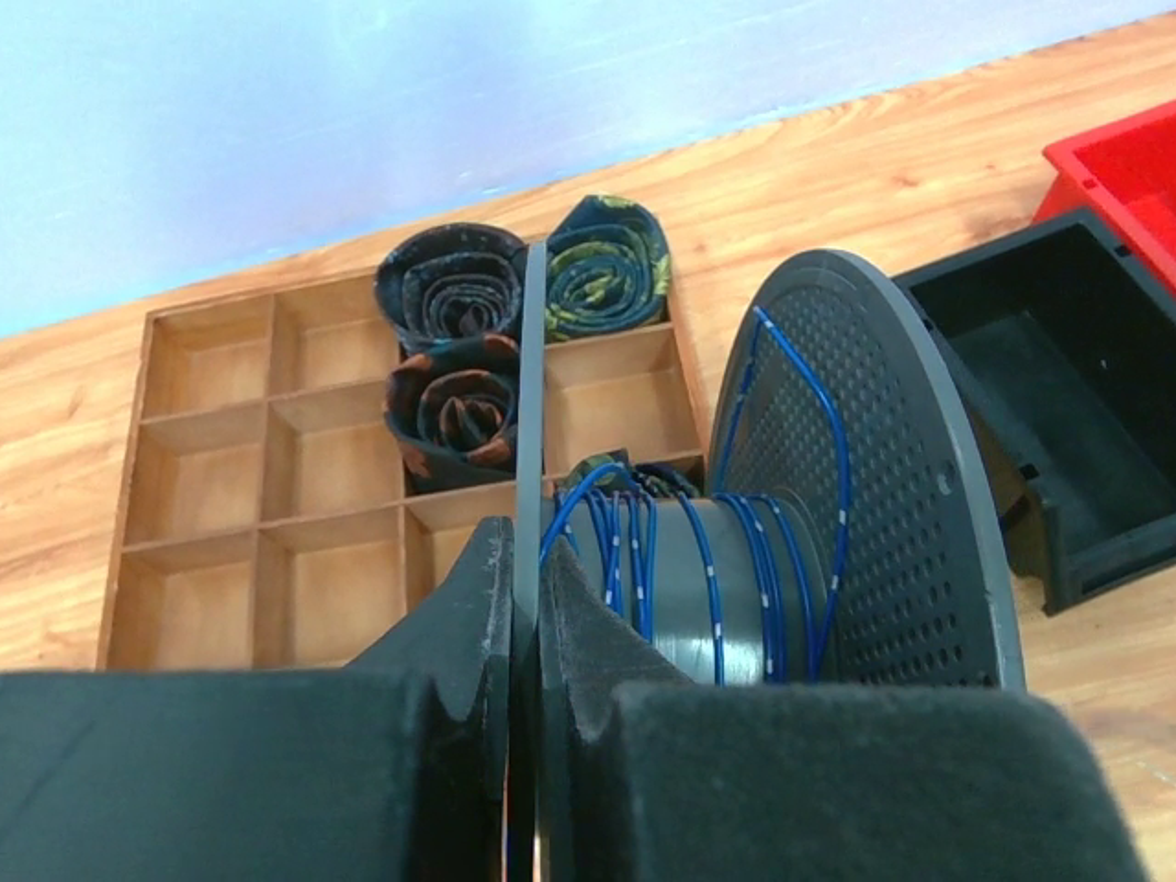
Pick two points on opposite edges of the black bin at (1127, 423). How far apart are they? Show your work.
Actual span: about 18.1 cm
Opposite edges: (1041, 225), (1175, 559)
Apparent span = sqrt((1175 - 1041)^2 + (559 - 225)^2) = 360 px
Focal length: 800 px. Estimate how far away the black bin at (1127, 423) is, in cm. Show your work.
Distance = focal length * actual span / apparent span = 800 * 18.1 / 360 = 40.2 cm
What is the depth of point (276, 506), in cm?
47.5
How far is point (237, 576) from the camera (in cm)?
48.2
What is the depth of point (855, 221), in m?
0.535
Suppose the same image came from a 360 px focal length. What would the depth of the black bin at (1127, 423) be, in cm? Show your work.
Distance = focal length * actual span / apparent span = 360 * 18.1 / 360 = 18.1 cm
